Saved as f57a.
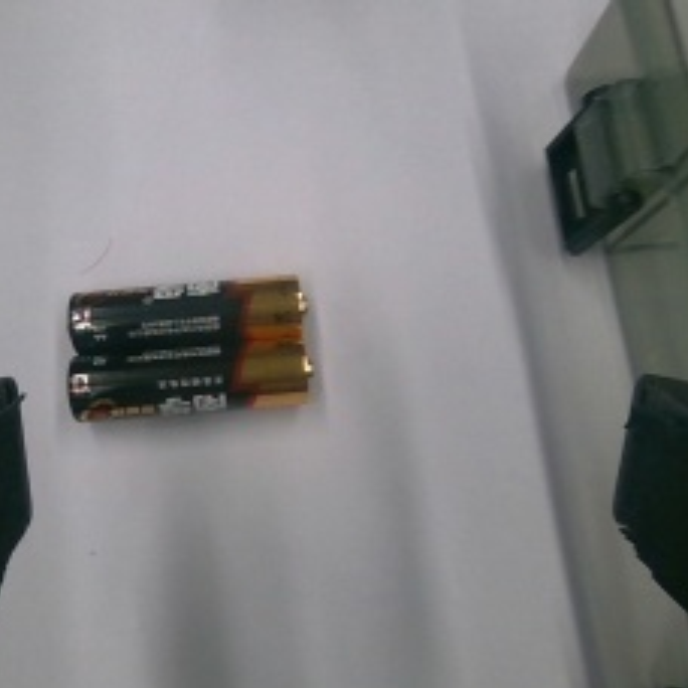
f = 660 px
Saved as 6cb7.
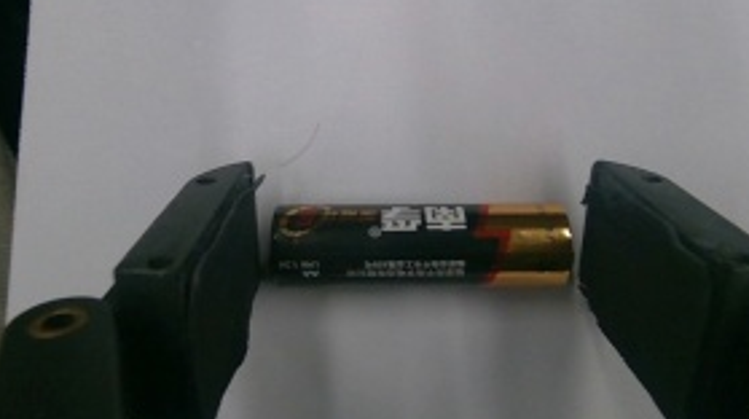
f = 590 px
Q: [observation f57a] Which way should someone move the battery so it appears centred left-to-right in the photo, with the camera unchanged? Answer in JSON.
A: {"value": "right"}
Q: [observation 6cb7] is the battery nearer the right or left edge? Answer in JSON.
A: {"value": "right"}
